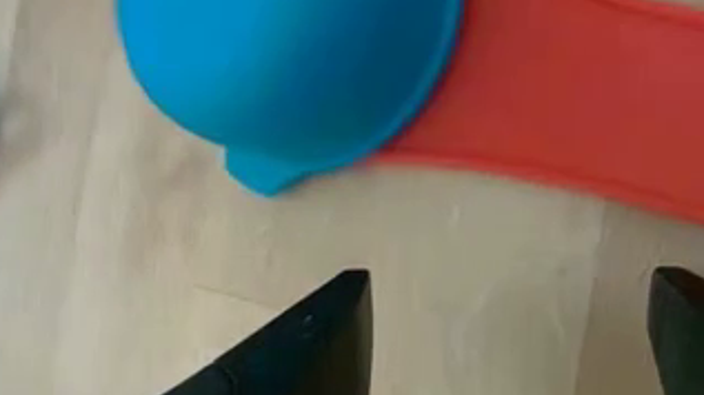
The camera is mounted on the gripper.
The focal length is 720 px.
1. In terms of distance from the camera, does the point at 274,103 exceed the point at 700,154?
yes
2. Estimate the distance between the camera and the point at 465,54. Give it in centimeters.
13.6
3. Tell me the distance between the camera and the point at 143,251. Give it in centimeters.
18.8
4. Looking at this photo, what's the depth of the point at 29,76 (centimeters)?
22.7
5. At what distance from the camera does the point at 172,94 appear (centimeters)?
13.4
